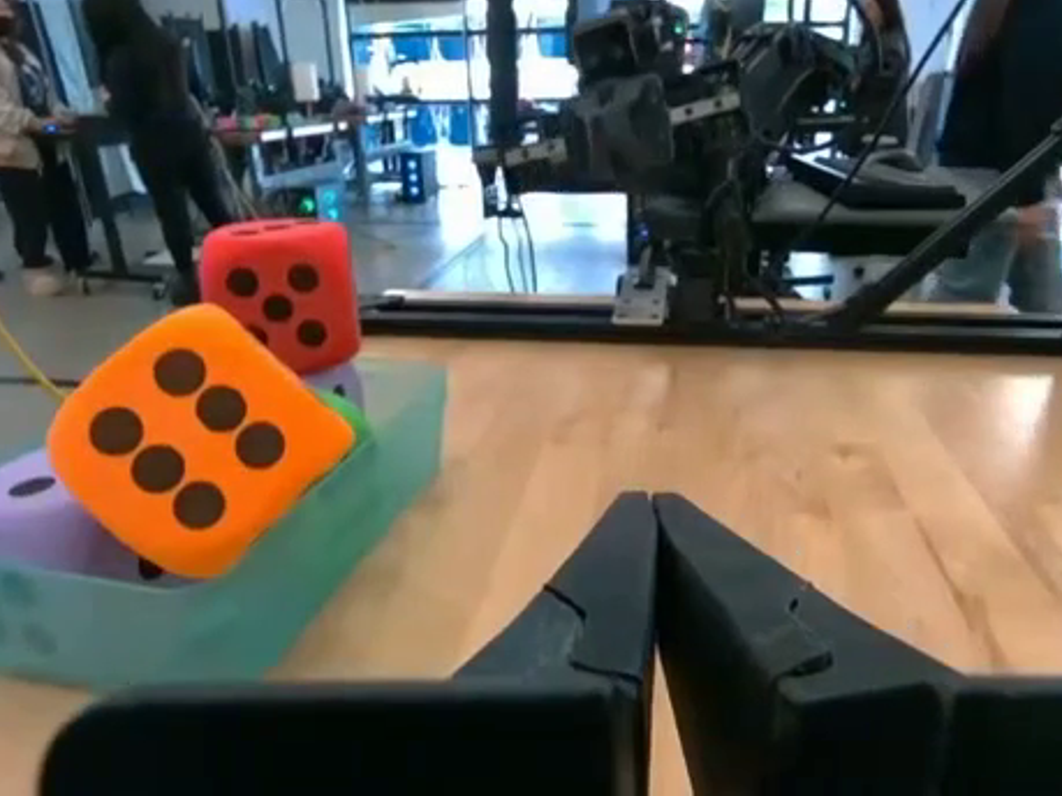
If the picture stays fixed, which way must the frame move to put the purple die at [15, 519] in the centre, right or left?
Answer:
left
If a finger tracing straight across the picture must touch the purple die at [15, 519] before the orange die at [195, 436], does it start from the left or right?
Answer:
left
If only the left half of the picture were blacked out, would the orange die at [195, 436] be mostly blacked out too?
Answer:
yes
